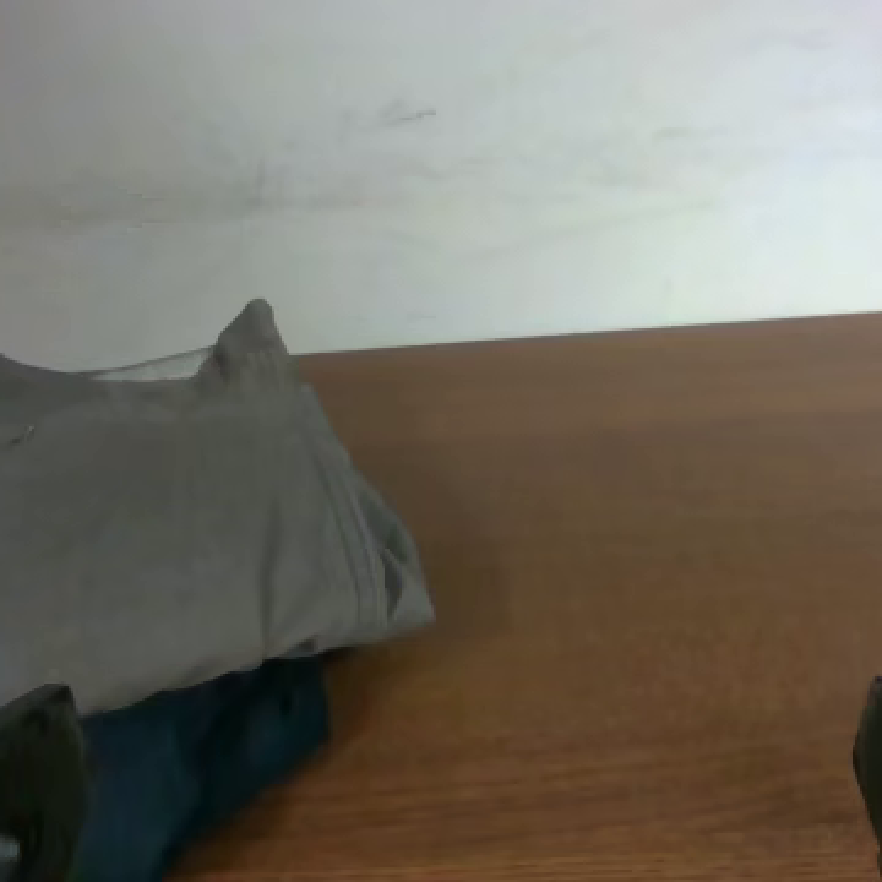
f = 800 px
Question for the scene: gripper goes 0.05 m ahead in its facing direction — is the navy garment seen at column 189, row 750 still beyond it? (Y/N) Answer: Y
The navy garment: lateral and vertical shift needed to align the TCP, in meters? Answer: left 0.093 m, down 0.130 m
